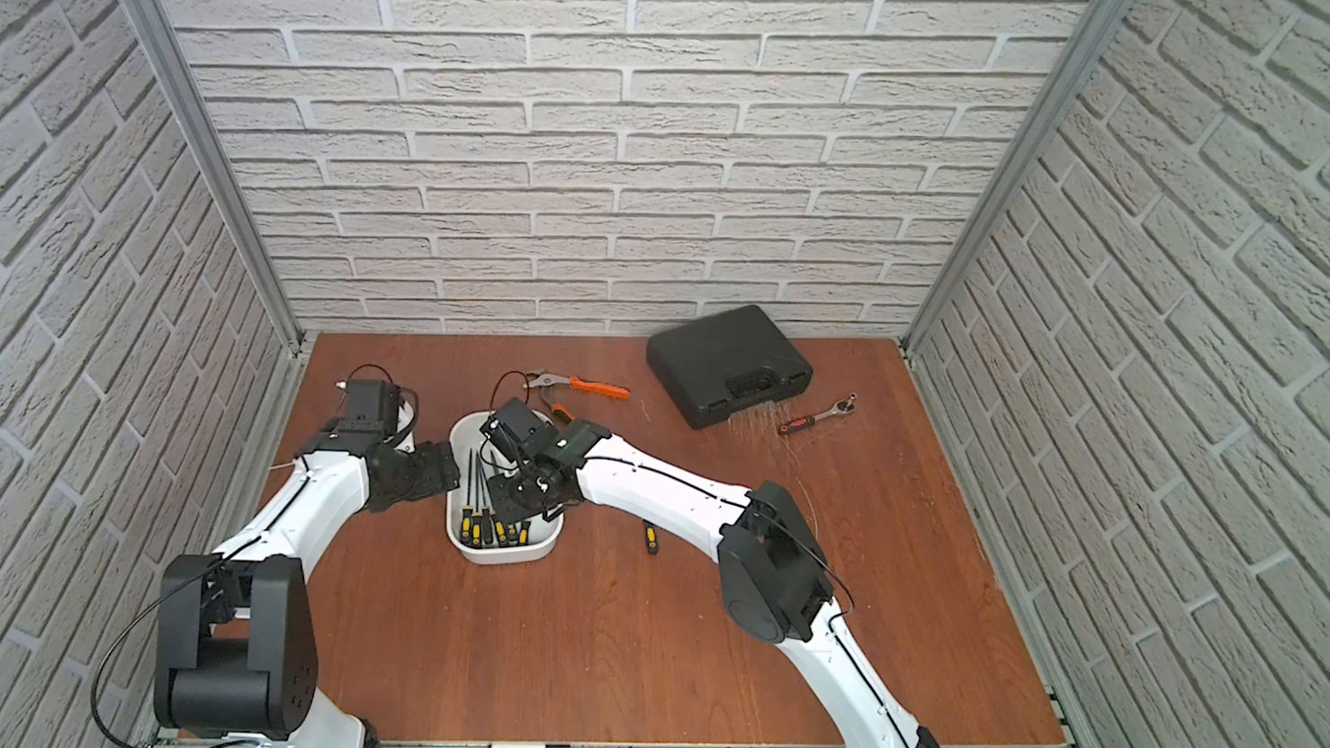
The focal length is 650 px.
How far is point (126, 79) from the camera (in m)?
0.805
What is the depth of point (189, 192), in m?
0.941
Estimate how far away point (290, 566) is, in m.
0.466
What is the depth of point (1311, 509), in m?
0.591
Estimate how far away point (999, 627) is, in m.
0.900
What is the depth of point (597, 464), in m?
0.684
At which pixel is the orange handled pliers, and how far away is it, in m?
(545, 378), 1.161 m
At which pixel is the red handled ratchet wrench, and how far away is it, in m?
(848, 403), 1.113 m
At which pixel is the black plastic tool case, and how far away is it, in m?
(714, 368), 1.132 m
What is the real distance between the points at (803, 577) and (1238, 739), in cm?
49.8
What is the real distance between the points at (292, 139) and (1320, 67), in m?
1.155
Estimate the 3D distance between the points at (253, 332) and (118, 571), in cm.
47.8
